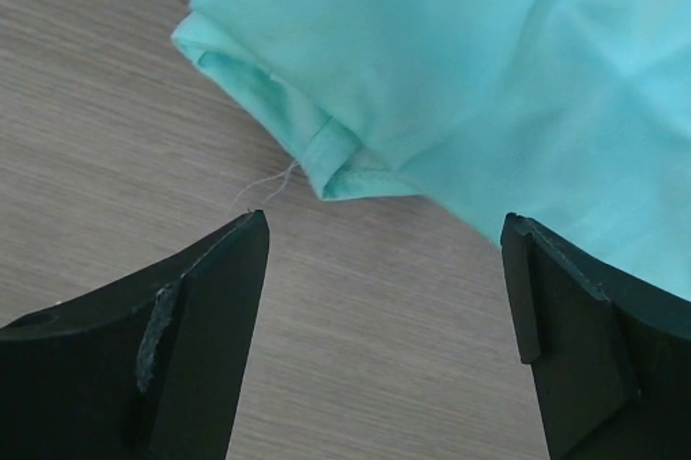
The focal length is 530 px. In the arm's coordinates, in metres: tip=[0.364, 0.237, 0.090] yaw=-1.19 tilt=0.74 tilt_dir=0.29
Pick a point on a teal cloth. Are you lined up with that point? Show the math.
Teal cloth: at (569, 34)
Going straight down, the gripper lands at: (376, 186)
Gap right in the image ≈ 0.068 m
Gap up in the image ≈ 0.059 m
Image right, in the arm's axes = (cos(yaw), sin(yaw)) = (cos(-1.19), sin(-1.19)) = (0.372, -0.928)
Image up, in the arm's axes = (-sin(yaw), cos(yaw)) = (0.928, 0.372)
Move = gap right · image right + gap up · image up = 0.068 · (0.372, -0.928) + 0.059 · (0.928, 0.372) = (0.080, -0.041) m
Target = tip + move = (0.364, 0.237) + (0.080, -0.041) = (0.444, 0.196) m
Length of the move = √(0.080² + (-0.041)²) = 0.090 m
Lined up (within 0.02 m)? 0.090 ≥ 0.02, so no
